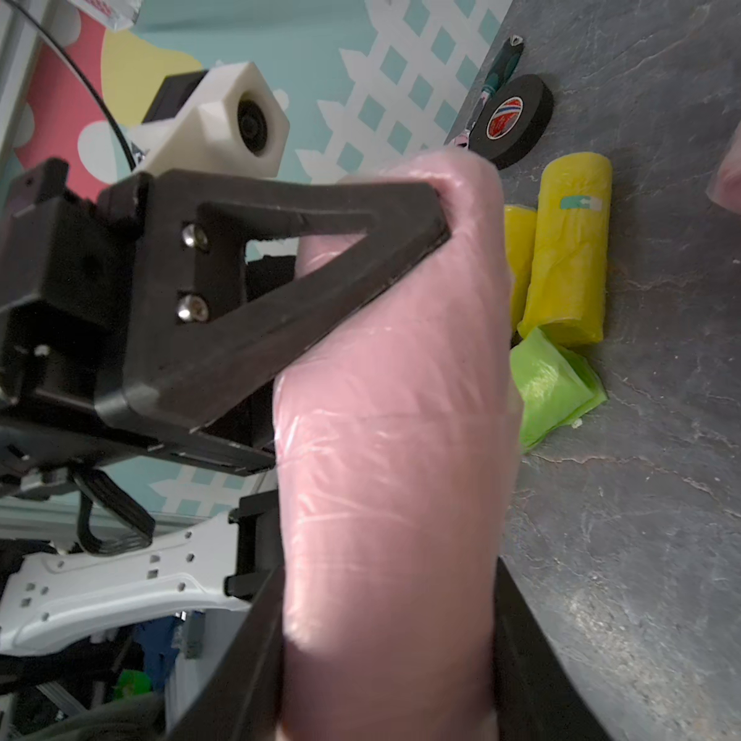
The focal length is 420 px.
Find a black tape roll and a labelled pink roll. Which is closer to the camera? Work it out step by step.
Black tape roll: pixel (517, 114), depth ≈ 41.6 cm
Labelled pink roll: pixel (397, 402), depth ≈ 8.8 cm
Comparison: 8.8 < 41.6
Closer to the camera: labelled pink roll
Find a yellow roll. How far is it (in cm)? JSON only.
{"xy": [566, 294], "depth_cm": 28.6}
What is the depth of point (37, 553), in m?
0.35
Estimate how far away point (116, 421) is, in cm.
9.2
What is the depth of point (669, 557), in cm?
23.6
